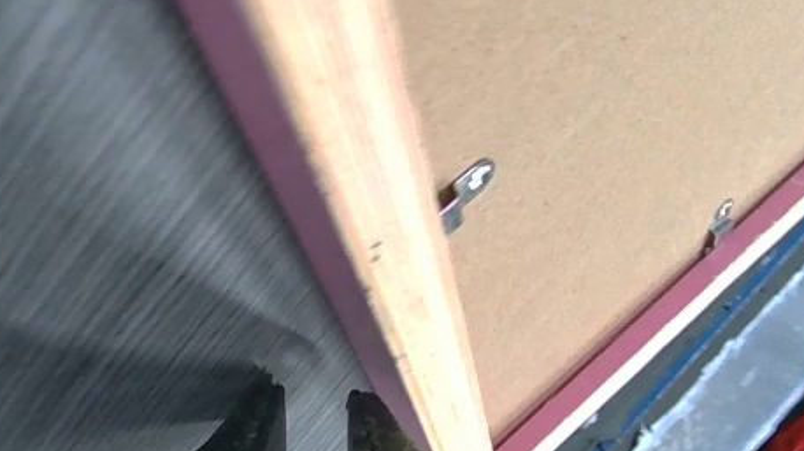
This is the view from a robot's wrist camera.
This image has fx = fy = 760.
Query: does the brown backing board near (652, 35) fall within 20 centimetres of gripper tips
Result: yep
